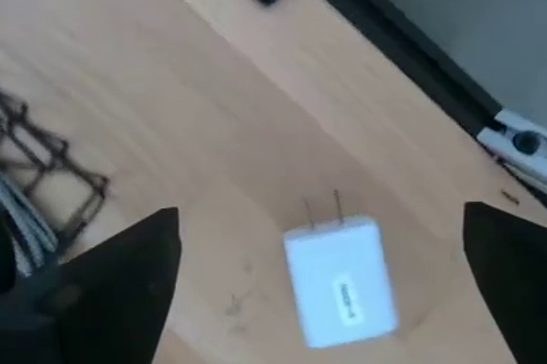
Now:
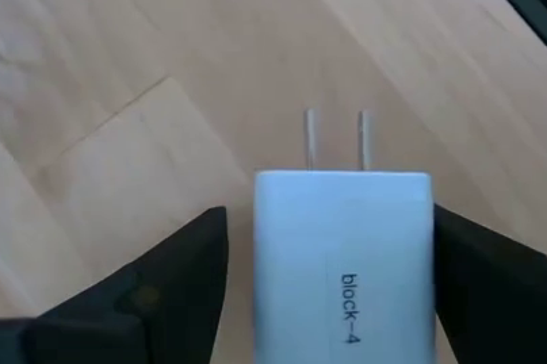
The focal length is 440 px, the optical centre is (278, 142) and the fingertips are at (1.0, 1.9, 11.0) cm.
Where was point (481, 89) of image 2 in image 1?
[405, 148]
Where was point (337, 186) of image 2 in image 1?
[330, 242]
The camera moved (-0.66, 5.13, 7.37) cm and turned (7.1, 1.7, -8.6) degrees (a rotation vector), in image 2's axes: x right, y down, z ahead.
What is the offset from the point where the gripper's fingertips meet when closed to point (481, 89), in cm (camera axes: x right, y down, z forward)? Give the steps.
Match in image 1: (405, 148)
Lens distortion: small
Corrected for the turn = (405, 148) rotated by (-7.1, -1.7, 8.6) degrees = (386, 221)
Parallax in y = 221 - 89 = 132 px
Pixels from centre = 221 - 142 = 79 px
Depth = (focal length · move down - pixels from centre · move ahead) / parallax = (440 · 5.13 - 79 · 7.37) / 132 = (2257.2 - 582.23) / 132 = 1674.97 / 132 = 12.7 cm
Right of the camera = (x - centre x) · depth / focal length = (481 - 278) · 12.7 / 440 = 5.9 cm
Down from the camera = (y - centre y) · depth / focal length = (89 - 142) · 12.7 / 440 = -1.5 cm
Offset = (right, down, depth) - fingertips = (5.9, -1.5, 12.7) - (1.0, 1.9, 11.0) = (4.9, -3.4, 1.7) cm
If I closed now, would that point be between the fingertips? no
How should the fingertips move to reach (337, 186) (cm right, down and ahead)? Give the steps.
Match in image 1: (330, 242)
Lens distortion: small
Corrected for the turn = (330, 242) rotated by (-7.1, -1.7, 8.6) degrees = (298, 307)
Parallax in y = 307 - 186 = 121 px
Pixels from centre = 307 - 142 = 165 px
Depth = (focal length · move down - pixels from centre · move ahead) / parallax = (440 · 5.13 - 165 · 7.37) / 121 = (2257.2 - 1216.05) / 121 = 1041.15 / 121 = 8.6 cm
Right of the camera = (x - centre x) · depth / focal length = (337 - 278) · 8.6 / 440 = 1.2 cm
Down from the camera = (y - centre y) · depth / focal length = (186 - 142) · 8.6 / 440 = 0.9 cm
Offset = (right, down, depth) - fingertips = (1.2, 0.9, 8.6) - (1.0, 1.9, 11.0) = (0.2, -1.0, -2.4) cm
If I closed now, would that point be between the fingertips? maybe
